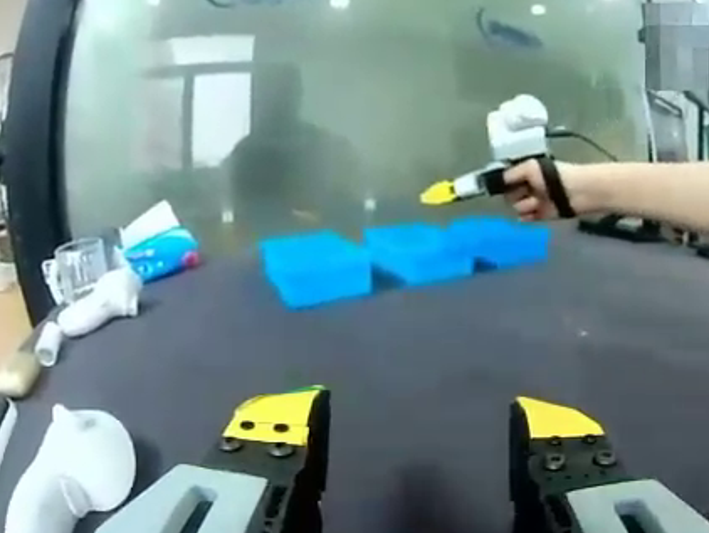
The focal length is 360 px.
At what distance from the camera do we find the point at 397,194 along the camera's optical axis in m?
0.748

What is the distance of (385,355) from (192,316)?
24.2 centimetres

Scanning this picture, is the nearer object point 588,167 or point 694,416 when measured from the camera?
point 694,416

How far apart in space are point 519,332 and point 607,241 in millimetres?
535

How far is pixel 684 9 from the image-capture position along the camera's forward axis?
46.8cm

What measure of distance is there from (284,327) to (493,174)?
293 millimetres

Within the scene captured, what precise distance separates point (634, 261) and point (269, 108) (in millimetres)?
740

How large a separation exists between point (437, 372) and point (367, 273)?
0.187 metres

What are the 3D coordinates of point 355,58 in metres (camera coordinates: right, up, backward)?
(-0.015, 0.415, -0.631)

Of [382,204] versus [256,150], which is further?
[382,204]

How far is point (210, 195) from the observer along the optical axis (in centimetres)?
62.1

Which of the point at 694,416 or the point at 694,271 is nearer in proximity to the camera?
the point at 694,416

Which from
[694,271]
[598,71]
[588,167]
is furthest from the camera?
[598,71]

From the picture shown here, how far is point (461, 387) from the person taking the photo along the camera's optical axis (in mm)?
255

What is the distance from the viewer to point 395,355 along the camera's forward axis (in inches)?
12.21

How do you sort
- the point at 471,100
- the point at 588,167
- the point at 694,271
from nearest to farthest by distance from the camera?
the point at 588,167, the point at 694,271, the point at 471,100

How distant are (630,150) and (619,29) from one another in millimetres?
500

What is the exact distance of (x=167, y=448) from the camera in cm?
19.6

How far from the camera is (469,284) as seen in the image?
0.468 metres

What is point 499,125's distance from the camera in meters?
0.377

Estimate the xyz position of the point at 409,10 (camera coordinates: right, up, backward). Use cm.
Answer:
(9.3, 55.6, -62.9)

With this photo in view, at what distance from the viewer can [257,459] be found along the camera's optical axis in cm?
7.3

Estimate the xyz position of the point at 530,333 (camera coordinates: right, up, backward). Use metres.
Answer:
(0.173, -0.070, -0.321)
